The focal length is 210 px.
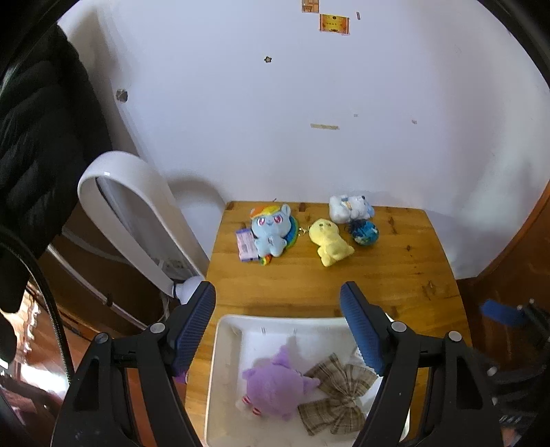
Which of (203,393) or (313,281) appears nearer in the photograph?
(203,393)

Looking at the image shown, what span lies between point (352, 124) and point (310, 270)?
1.023 feet

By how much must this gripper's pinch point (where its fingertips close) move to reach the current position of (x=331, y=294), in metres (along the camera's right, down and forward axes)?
(0.108, 0.088, 0.256)

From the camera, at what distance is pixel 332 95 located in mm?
331

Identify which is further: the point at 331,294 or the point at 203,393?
the point at 331,294

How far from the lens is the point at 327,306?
14.59 inches

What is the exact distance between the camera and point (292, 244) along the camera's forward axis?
46.3 cm

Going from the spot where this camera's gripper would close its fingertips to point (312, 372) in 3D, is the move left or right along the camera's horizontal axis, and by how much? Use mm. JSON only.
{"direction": "right", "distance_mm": 63}

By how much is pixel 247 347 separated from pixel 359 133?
0.459 meters

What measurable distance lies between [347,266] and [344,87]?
0.361m

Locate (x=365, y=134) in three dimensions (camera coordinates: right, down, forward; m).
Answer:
(0.186, -0.198, 0.375)

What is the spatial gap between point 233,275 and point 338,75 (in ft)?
1.447

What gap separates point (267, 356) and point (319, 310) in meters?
0.126

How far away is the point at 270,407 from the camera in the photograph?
0.225 m

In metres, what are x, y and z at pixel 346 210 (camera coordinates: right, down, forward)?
(0.162, -0.046, 0.460)

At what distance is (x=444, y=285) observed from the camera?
0.350 metres

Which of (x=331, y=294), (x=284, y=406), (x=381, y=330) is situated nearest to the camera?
(x=381, y=330)

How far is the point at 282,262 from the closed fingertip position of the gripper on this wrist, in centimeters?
31.0

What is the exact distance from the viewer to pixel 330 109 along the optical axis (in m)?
0.355

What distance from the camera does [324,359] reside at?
1.006ft

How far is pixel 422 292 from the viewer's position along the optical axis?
35.3 cm

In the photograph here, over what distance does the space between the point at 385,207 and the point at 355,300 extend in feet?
1.635

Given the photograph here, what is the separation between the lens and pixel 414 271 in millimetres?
387

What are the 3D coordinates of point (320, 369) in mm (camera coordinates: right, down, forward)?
(76, 234, 295)

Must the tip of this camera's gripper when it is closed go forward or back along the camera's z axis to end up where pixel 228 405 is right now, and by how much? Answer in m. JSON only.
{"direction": "forward", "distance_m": 0.107}

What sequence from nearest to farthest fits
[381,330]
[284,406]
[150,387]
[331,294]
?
[150,387] < [381,330] < [284,406] < [331,294]

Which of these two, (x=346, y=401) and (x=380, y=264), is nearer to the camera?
(x=346, y=401)
